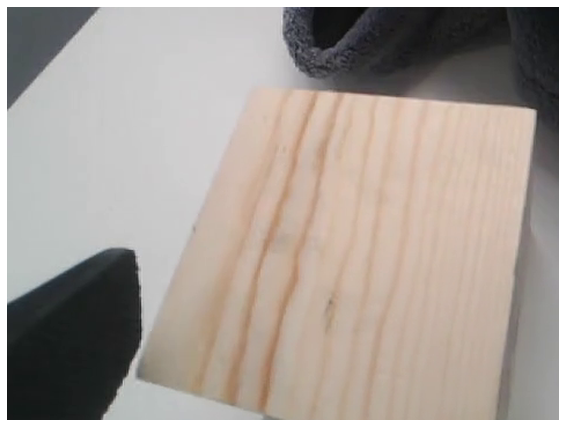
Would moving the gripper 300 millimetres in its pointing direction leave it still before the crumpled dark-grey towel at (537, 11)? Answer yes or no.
No

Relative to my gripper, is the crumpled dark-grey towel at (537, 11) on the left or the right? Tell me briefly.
Confirmed: right.

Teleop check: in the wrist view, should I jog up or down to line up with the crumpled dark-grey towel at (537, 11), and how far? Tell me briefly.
Estimate: 50 millimetres up.

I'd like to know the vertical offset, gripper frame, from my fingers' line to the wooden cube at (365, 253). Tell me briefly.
I'd say 6 millimetres up.

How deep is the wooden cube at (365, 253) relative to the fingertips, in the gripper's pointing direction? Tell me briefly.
11 millimetres forward.

